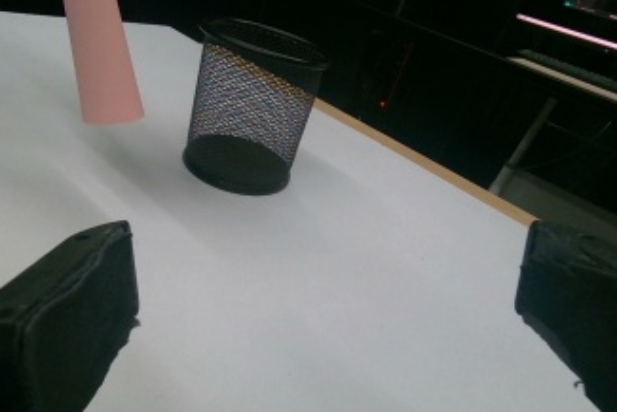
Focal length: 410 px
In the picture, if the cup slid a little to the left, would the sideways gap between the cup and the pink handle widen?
No.

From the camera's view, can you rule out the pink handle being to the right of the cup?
Yes.

